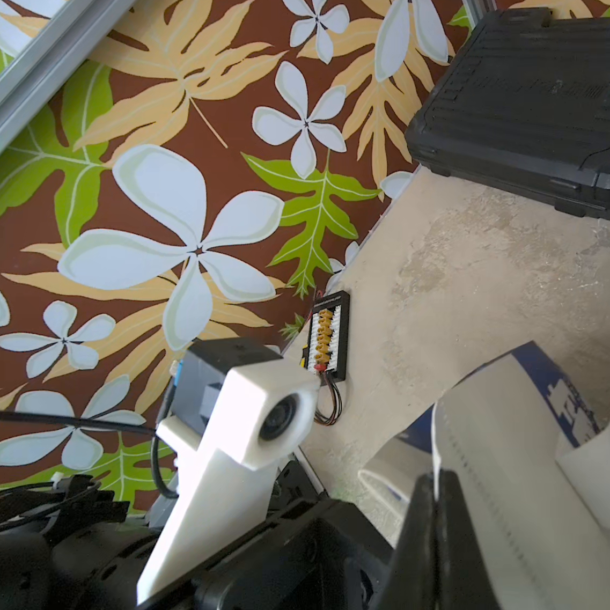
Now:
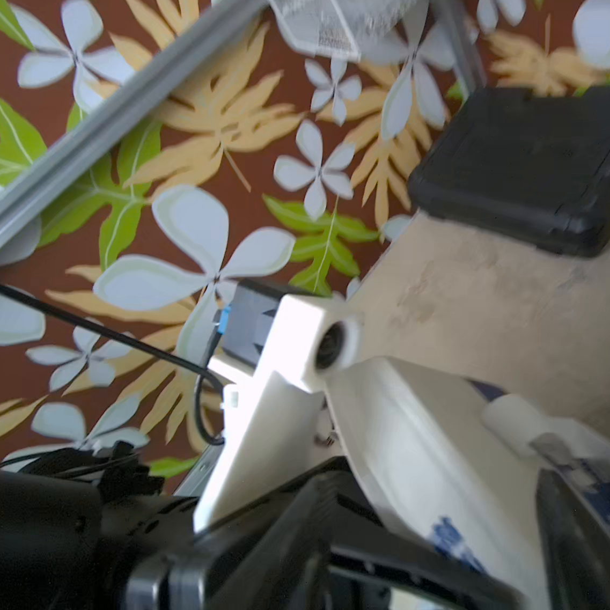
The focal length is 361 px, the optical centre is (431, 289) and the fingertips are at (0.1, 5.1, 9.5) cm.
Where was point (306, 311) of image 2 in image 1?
[250, 390]
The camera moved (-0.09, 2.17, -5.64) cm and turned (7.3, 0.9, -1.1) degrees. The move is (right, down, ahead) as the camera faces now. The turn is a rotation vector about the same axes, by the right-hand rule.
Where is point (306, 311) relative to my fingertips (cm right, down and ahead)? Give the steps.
In image 1: (250, 390)
Lens distortion: small
Corrected for the turn = (250, 390) rotated by (-7.3, -0.9, 1.1) degrees = (232, 439)
Parallax in y = 439 − 311 = 128 px
Pixels from centre = 439 − 289 = 150 px
Depth = (focal length × move down − pixels from centre × move ahead) ÷ parallax = (361 × 2.17 − 150 × (-5.64)) ÷ 128 = (783.37 − (-846)) ÷ 128 = 1629.37 ÷ 128 = 12.7 cm
Right of the camera = (x − centre x) × depth ÷ focal length = (306 − 431) × 12.7 ÷ 361 = -4.4 cm
Down from the camera = (y − centre y) × depth ÷ focal length = (311 − 289) × 12.7 ÷ 361 = 0.8 cm
From the fingertips = (right, down, depth) − fingertips = (-4.4, 0.8, 12.7) − (0.1, 5.1, 9.5) = (-4.5, -4.3, 3.2) cm
Between the fingers? no
